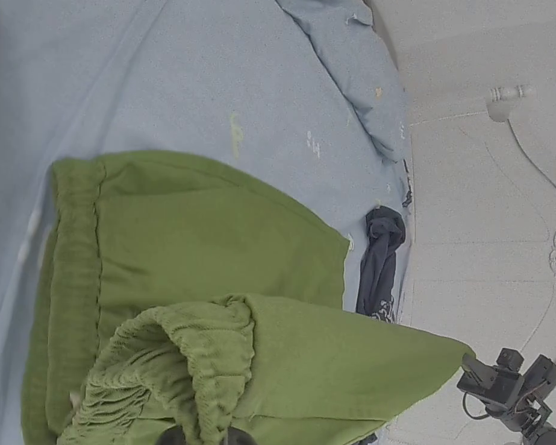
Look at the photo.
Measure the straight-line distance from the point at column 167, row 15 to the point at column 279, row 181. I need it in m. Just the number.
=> 0.232
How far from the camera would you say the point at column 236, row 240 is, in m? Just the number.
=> 0.296
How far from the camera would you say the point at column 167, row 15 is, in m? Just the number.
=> 0.268
